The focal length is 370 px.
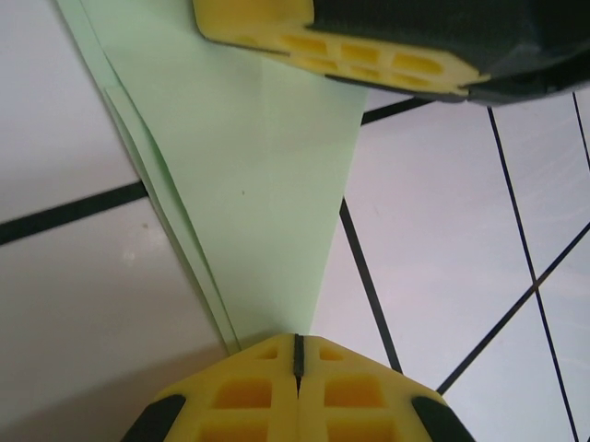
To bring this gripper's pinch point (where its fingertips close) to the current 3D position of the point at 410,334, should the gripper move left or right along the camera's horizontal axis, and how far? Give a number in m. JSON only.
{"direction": "right", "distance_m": 0.039}

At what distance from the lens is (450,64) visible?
0.065 m

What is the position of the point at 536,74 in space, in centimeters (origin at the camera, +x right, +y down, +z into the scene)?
(5.2, -3.2, 7.6)

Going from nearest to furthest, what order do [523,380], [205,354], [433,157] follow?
[205,354] < [433,157] < [523,380]

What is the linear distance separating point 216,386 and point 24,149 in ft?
0.189

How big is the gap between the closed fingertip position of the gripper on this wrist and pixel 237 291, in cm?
2.3

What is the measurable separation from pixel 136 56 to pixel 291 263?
6.2 centimetres

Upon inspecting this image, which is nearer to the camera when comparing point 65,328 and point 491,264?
point 65,328

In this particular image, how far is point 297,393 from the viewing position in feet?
0.214

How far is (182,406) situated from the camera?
0.062 m

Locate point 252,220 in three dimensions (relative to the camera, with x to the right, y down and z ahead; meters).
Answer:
(-0.011, -0.001, 0.094)

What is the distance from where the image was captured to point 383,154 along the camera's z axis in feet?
0.401

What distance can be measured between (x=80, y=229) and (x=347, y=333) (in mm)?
76

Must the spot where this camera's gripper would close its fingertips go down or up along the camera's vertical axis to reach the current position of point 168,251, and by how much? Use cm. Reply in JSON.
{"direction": "up", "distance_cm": 2.8}

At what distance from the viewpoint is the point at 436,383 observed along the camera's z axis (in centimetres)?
13.0

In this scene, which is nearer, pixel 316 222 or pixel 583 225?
pixel 316 222

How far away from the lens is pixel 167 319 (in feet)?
0.266

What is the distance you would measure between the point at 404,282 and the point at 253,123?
0.073m

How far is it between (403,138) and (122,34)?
0.092 meters

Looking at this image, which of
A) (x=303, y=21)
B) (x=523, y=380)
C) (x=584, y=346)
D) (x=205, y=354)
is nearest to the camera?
(x=303, y=21)

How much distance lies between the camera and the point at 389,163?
0.124 meters

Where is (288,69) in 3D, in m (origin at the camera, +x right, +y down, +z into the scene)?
(-0.001, -0.043, 0.103)

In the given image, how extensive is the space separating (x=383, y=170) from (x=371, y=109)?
21 millimetres

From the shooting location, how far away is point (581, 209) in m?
0.213

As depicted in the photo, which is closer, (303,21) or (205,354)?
(303,21)

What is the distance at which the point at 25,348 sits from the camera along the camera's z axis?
0.067m

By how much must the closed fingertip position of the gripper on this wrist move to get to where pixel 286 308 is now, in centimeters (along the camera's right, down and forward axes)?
(-0.3, -1.1, 0.4)
